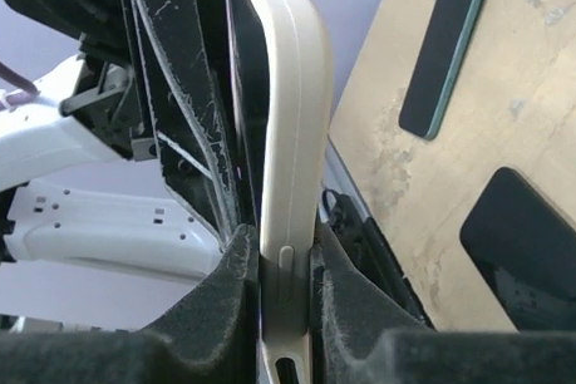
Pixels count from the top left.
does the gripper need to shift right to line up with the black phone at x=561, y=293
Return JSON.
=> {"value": true}
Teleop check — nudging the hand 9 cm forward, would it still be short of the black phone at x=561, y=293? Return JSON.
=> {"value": false}
